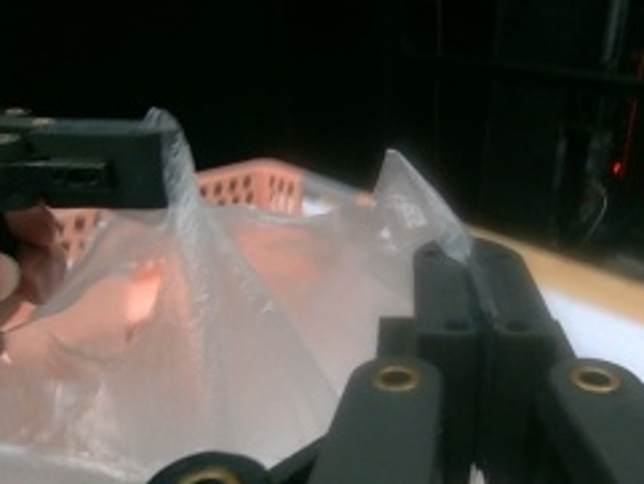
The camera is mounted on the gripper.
- Please determine how far apart the surface at 444,266 and the surface at 332,86 are. (Unit: centimetres) Leave out the unit.
= 141.9
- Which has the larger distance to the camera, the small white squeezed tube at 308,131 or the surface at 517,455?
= not in the image
- depth of the surface at 626,81 relative to the basket at 252,188, how much more
(Unit: centimetres) Leave out the unit.
= 40.8
- Checking: how far is the surface at 1,57 from the surface at 196,105 in centimetres? Leave out the unit.
= 34.1
